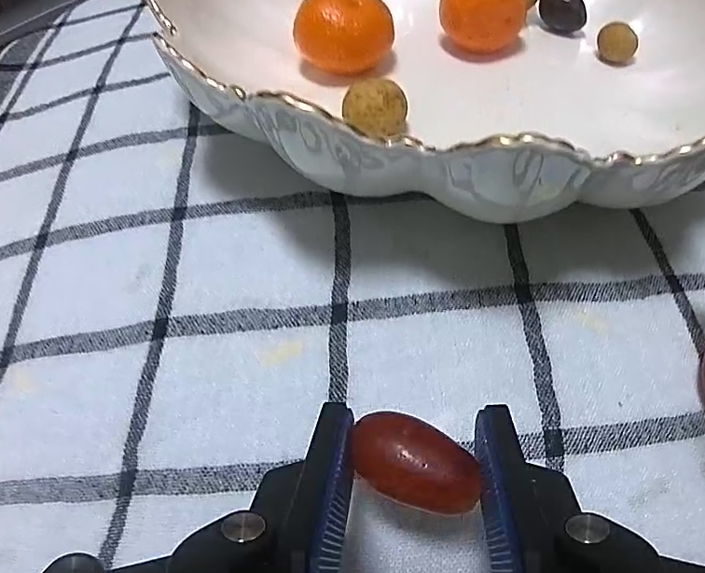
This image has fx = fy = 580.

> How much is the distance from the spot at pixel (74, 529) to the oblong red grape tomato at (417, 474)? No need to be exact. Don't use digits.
Ten centimetres.
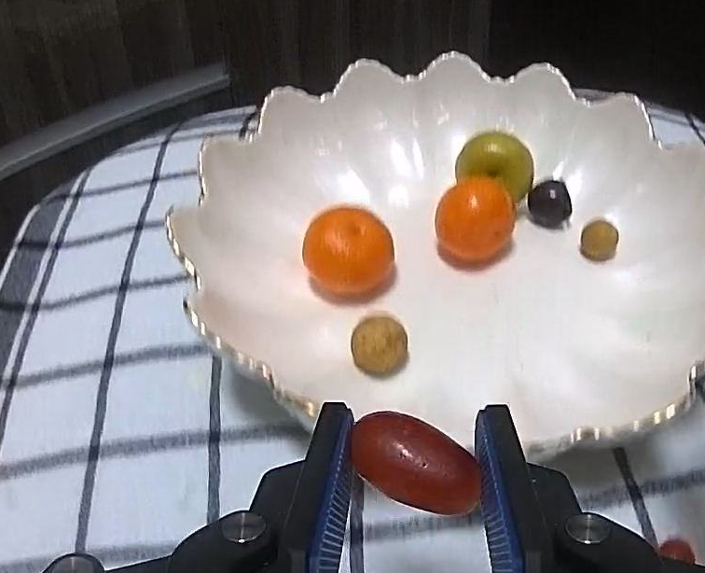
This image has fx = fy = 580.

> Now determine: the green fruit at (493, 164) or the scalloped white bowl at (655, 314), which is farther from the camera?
The green fruit.
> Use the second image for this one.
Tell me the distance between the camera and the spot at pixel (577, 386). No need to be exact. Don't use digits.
Twenty-five centimetres.
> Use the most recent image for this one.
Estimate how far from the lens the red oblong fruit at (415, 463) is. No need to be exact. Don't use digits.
Eleven centimetres.
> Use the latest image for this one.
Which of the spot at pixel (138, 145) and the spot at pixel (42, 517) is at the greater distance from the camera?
The spot at pixel (138, 145).
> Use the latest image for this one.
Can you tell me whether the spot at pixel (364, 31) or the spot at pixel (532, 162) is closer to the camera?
The spot at pixel (532, 162).
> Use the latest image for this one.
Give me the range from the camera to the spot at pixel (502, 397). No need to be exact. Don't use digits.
Twenty-five centimetres.
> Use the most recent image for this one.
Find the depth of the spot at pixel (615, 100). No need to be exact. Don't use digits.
Thirty-two centimetres.
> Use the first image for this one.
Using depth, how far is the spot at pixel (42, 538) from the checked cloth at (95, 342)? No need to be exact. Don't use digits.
Seven centimetres.
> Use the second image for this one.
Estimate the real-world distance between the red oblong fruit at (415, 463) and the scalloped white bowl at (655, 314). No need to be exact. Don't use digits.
Twenty-one centimetres.
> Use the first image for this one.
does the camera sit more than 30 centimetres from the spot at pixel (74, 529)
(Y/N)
N.
